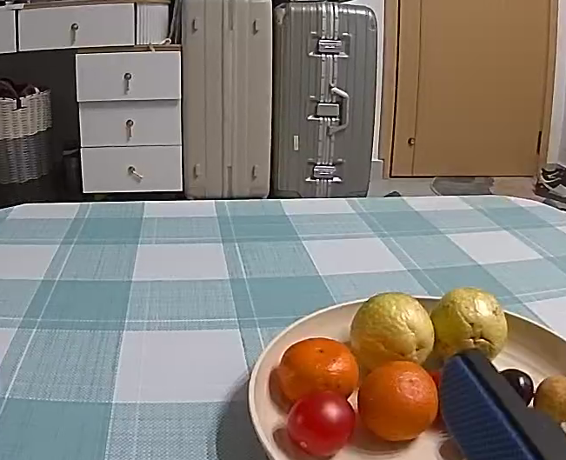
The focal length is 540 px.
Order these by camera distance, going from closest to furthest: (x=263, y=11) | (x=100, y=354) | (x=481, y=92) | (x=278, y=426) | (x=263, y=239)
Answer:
(x=278, y=426) → (x=100, y=354) → (x=263, y=239) → (x=263, y=11) → (x=481, y=92)

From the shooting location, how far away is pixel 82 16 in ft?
5.422

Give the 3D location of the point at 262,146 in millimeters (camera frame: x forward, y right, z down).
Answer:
(1966, -76, -309)

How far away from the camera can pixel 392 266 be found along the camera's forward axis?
1.689 ft

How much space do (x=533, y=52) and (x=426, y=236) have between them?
256.8 cm

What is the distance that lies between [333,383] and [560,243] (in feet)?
1.398

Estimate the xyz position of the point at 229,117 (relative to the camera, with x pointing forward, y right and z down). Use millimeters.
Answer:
(1901, -193, -406)

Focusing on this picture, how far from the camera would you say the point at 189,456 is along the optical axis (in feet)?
0.889

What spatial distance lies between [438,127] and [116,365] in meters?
2.593

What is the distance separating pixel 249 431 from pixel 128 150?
1710mm

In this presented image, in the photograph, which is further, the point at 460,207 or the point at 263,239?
the point at 460,207

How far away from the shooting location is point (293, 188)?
6.839 ft

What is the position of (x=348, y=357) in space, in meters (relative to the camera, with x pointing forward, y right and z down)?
(0.309, 0.039, 0.075)

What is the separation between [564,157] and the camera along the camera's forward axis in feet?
9.122

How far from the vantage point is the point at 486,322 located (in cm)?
32.6

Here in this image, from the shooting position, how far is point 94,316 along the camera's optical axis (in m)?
0.401

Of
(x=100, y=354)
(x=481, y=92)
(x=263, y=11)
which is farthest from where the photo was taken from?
(x=481, y=92)

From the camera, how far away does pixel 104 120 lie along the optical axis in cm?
180.9

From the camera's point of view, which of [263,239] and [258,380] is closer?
[258,380]

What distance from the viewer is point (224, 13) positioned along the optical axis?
175.9 centimetres

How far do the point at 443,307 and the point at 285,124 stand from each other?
170.8cm

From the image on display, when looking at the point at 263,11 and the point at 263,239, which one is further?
the point at 263,11

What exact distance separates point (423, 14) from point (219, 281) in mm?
2390
